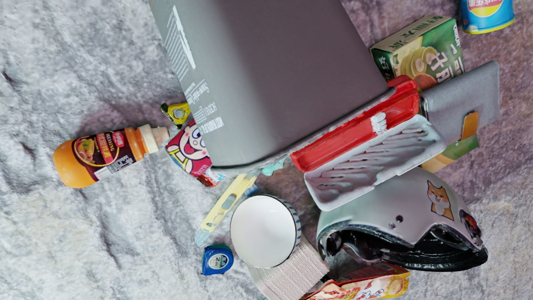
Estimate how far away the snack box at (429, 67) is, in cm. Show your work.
Edges: (407, 25), (464, 155)
Actual size ≈ 23.0 cm
Size in the image = √((464 − 407)² + (155 − 25)²) = 142 px
Focal length ≈ 380 px
Distance from the camera = focal length × actual size / size in the image = 380 × 23.0 / 142 = 61.5 cm
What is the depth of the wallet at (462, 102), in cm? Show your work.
Edges: (421, 113), (499, 76)
Actual size ≈ 13.3 cm
Size in the image = √((499 − 421)² + (113 − 76)²) = 86 px
Distance from the camera = focal length × actual size / size in the image = 380 × 13.3 / 86 = 58.8 cm
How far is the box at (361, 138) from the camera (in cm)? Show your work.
Edges: (293, 161), (418, 94)
Actual size ≈ 19.9 cm
Size in the image = √((418 − 293)² + (161 − 94)²) = 142 px
Distance from the camera = focal length × actual size / size in the image = 380 × 19.9 / 142 = 53.3 cm
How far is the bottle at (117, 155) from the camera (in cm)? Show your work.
Edges: (61, 179), (166, 127)
Actual size ≈ 16.1 cm
Size in the image = √((166 − 61)² + (179 − 127)²) = 117 px
Distance from the camera = focal length × actual size / size in the image = 380 × 16.1 / 117 = 52.3 cm
